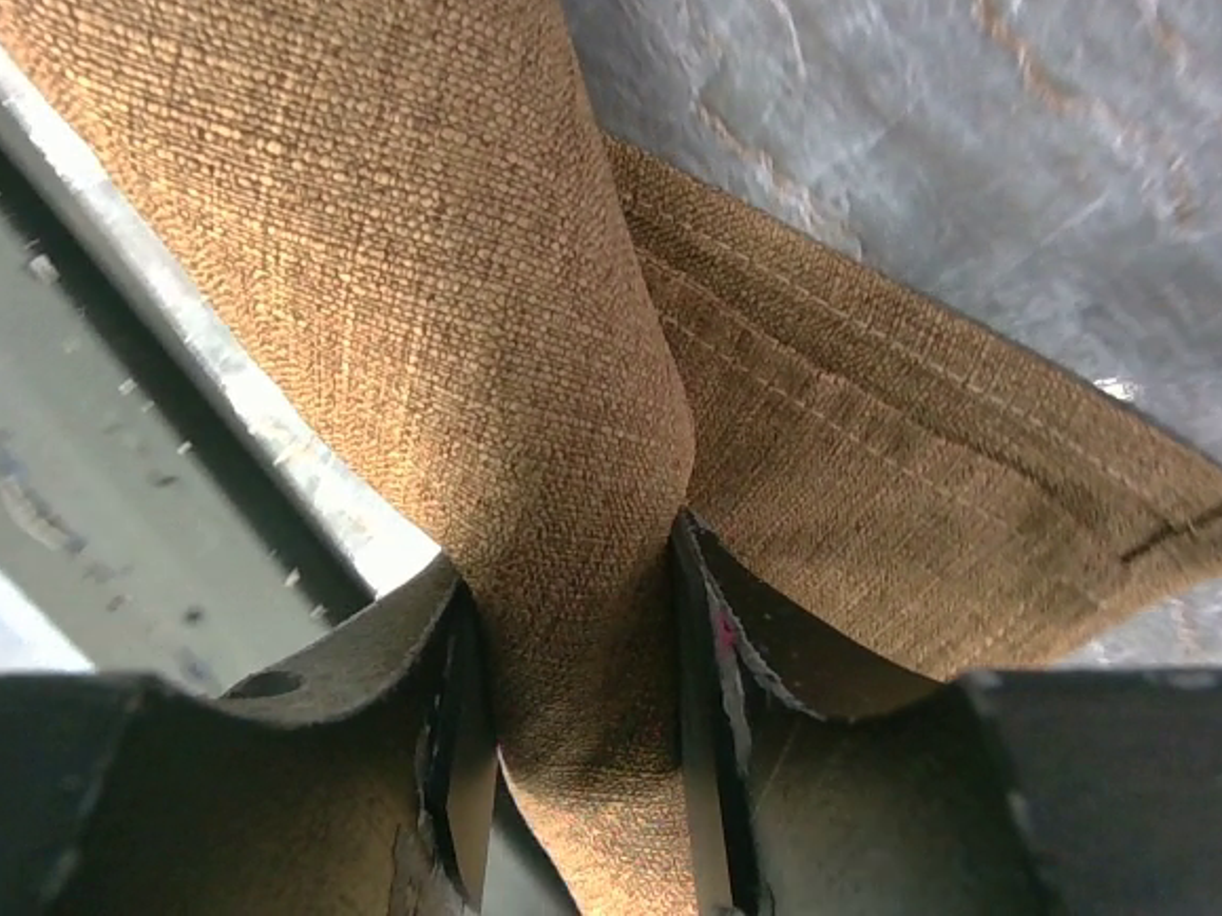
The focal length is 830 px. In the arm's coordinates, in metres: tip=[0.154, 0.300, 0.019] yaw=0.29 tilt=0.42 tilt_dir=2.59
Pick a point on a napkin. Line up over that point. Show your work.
Napkin: pixel (570, 687)
Where the gripper would land: (587, 526)
Gap right in the image: about 0.009 m (as if seen from straight overhead; perspective puts the point's pixel left of the landing spot)
Gap up in the image: about 0.003 m
Image right, in the arm's axes = (cos(yaw), sin(yaw)) = (cos(0.29), sin(0.29)) = (0.958, 0.286)
Image up, in the arm's axes = (-sin(yaw), cos(yaw)) = (-0.286, 0.958)
Move = gap right * image right + gap up * image up = 0.009 * (0.958, 0.286) + 0.003 * (-0.286, 0.958) = (0.008, 0.005) m
New position = tip + move = (0.154, 0.300) + (0.008, 0.005) = (0.162, 0.305) m
Length of the move = sqrt(0.008^2 + 0.005^2) = 0.009 m
Lined up to begin with (within 0.02 m)? 0.009 < 0.02, so yes
